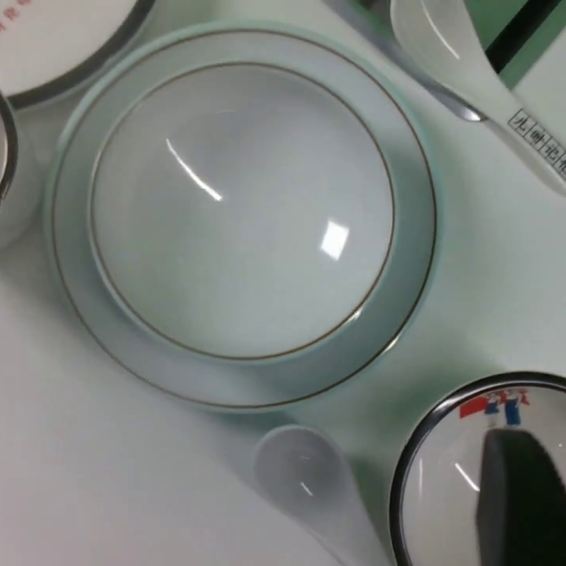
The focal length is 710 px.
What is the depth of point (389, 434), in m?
0.337
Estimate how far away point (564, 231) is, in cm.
35.3
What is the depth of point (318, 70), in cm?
33.4
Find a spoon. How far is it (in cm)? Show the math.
Pixel: (304, 478)
Endpoints: (263, 438), (378, 538)
Apparent size = sqrt((378 - 263)**2 + (538 - 438)**2) = 152 px
Physical size ~ 7.1 cm
Depth = focal length * physical size / apparent size = 710 * 7.1 / 152 = 33.2 cm
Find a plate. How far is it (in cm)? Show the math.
Pixel: (248, 53)
Endpoints: (45, 216), (435, 216)
Apparent size = 435 - 45 = 390 px
Physical size ~ 17.6 cm
Depth = focal length * physical size / apparent size = 710 * 17.6 / 390 = 32.0 cm
